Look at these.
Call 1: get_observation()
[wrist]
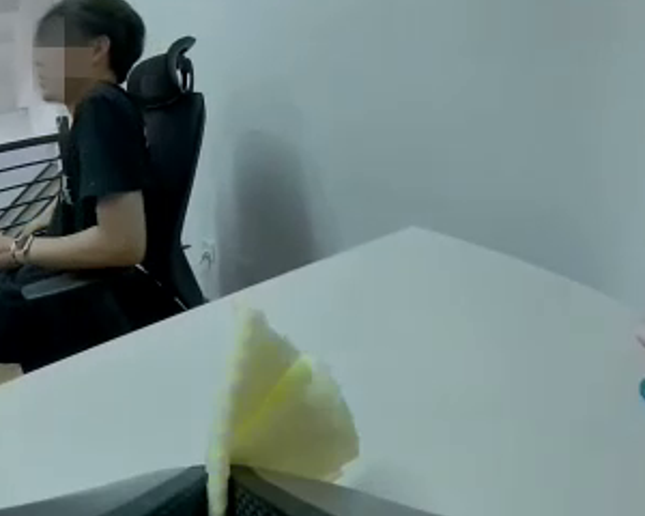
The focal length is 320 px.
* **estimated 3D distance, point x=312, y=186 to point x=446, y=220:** 0.38 m.
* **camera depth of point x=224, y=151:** 1.16 m.
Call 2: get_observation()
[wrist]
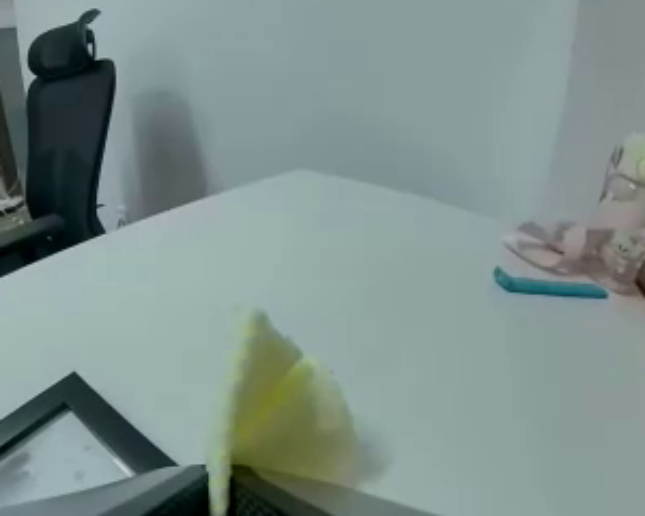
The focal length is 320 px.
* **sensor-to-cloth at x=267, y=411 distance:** 0.11 m.
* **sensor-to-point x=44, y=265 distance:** 0.23 m.
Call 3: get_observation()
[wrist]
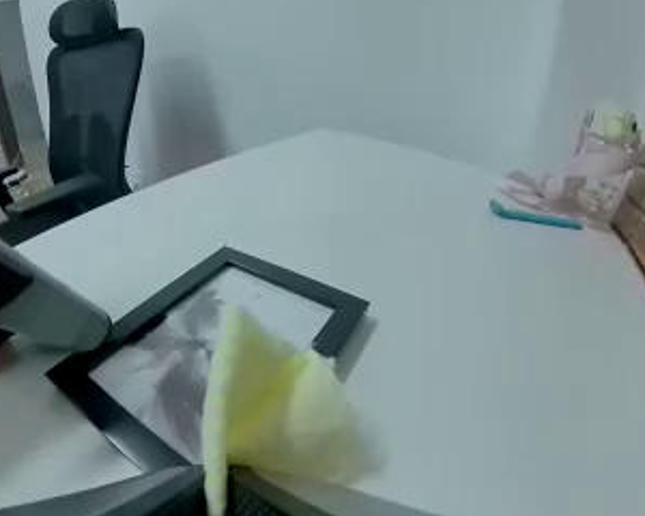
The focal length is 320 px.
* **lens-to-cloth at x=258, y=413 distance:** 0.10 m.
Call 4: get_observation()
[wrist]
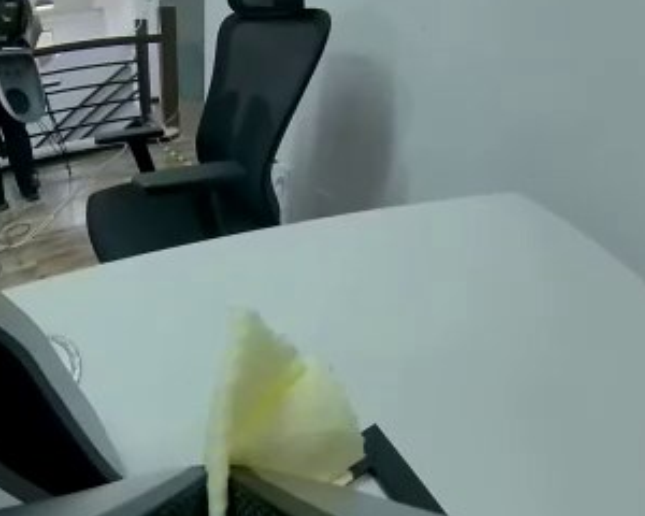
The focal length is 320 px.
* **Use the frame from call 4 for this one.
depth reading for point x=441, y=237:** 0.34 m.
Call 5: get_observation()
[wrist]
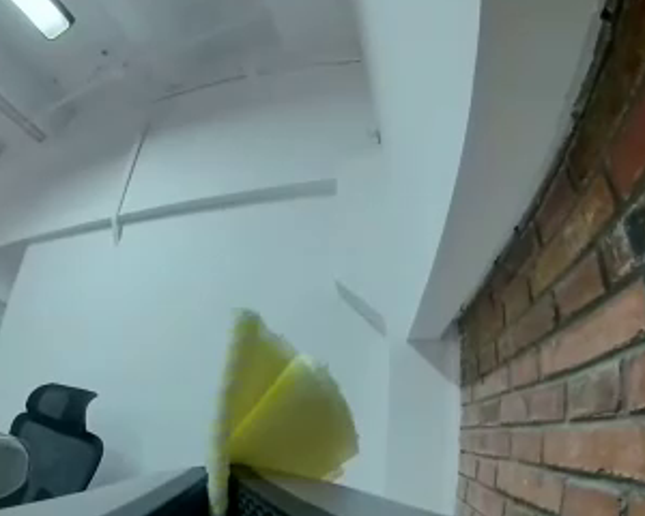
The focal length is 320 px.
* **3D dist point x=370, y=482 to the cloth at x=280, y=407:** 0.97 m.
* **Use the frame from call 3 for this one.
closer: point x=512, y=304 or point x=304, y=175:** Point x=512, y=304.
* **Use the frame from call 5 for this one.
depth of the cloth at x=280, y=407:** 0.10 m.
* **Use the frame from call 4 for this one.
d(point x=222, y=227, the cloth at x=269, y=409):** 0.66 m.
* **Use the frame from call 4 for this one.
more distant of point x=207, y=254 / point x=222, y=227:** Point x=222, y=227.
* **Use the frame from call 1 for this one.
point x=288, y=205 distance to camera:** 1.00 m.
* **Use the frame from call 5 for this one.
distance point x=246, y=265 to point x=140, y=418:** 0.79 m.
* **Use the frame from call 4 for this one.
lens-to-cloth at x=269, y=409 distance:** 0.10 m.
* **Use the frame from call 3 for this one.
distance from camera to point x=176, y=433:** 0.11 m.
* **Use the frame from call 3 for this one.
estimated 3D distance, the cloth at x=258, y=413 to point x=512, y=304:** 0.24 m.
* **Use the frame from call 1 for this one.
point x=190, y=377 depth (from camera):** 0.20 m.
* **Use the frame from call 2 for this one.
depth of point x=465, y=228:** 0.45 m.
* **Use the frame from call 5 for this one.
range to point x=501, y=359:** 0.61 m.
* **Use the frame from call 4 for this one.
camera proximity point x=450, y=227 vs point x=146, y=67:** Point x=450, y=227.
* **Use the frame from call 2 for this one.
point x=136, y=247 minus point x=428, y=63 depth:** -0.30 m.
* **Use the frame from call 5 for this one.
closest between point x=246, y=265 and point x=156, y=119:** Point x=246, y=265.
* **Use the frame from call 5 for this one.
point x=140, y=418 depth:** 1.06 m.
